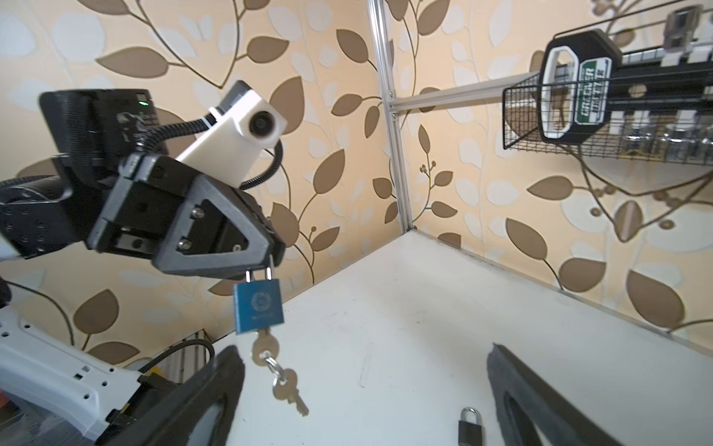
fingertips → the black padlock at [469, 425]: 39.2 cm
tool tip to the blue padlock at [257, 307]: 7.2 cm
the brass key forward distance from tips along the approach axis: 2.8 cm
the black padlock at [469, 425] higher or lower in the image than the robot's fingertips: Lower
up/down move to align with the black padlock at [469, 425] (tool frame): Down: 33.4 cm
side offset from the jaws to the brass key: Left: 5.3 cm
